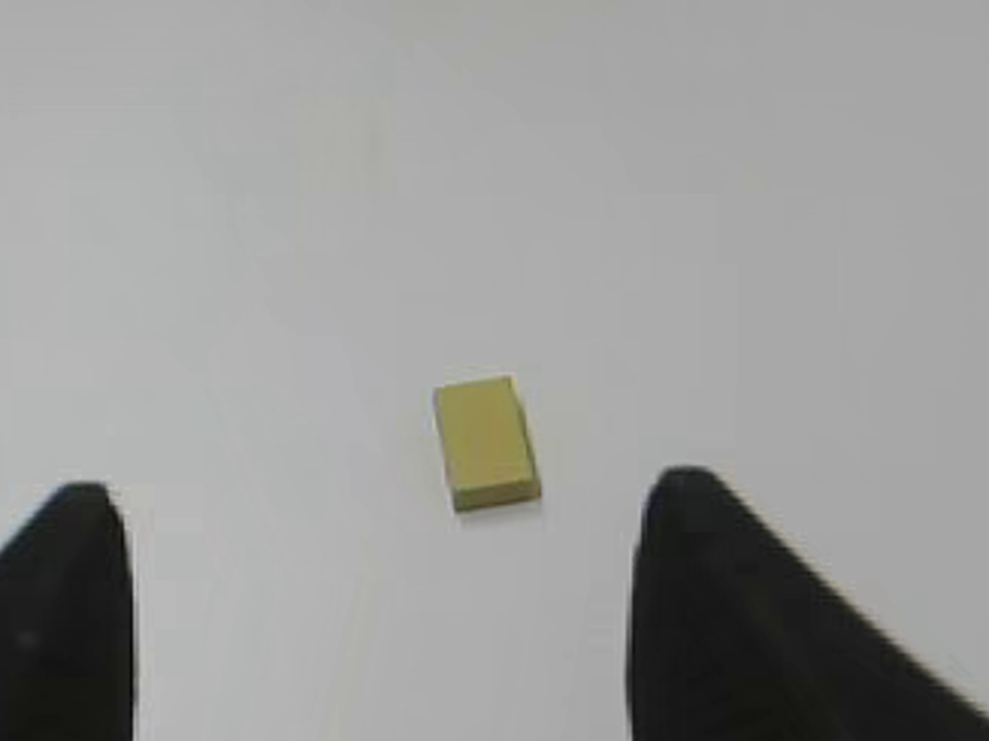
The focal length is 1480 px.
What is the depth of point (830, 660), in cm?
8.9
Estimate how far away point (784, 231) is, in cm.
42.2
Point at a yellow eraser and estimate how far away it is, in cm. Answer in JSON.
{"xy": [479, 415], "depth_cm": 37.6}
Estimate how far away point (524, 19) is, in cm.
48.1
